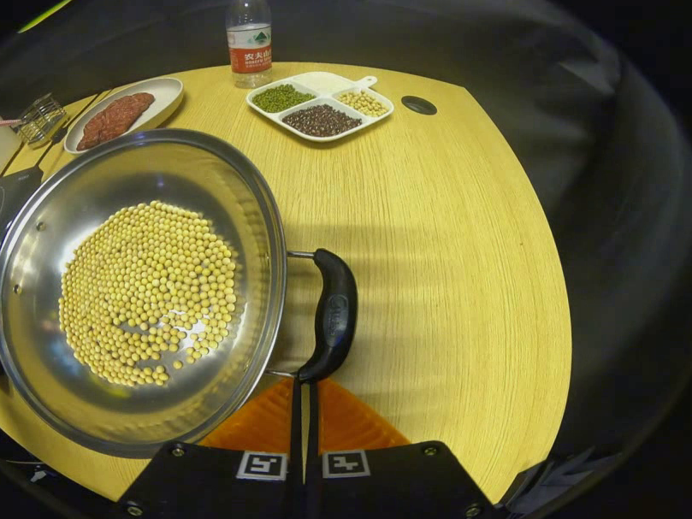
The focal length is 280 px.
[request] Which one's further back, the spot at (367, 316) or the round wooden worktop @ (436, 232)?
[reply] The round wooden worktop @ (436, 232).
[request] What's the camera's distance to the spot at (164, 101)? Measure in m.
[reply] About 0.280 m.
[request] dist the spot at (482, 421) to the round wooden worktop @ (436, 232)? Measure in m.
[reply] About 0.189 m.
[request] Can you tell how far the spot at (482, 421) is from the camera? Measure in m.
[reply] About 0.167 m.
